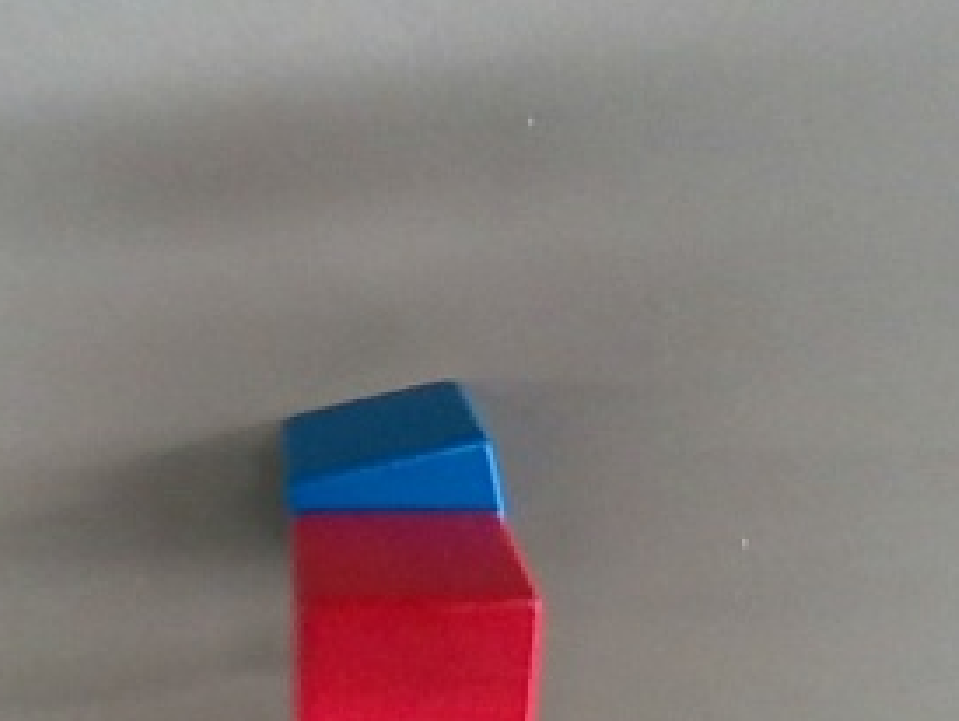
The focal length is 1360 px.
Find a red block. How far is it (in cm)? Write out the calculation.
Location: (418, 603)
Edge pixels: (295, 658), (537, 658)
Size in the image = 537 − 295 = 242 px
Actual size ≈ 5.0 cm
Distance from the camera = focal length × actual size / size in the image = 1360 × 5.0 / 242 = 28.1 cm
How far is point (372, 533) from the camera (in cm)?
30.8
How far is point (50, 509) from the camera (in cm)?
36.7
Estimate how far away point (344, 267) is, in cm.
34.9
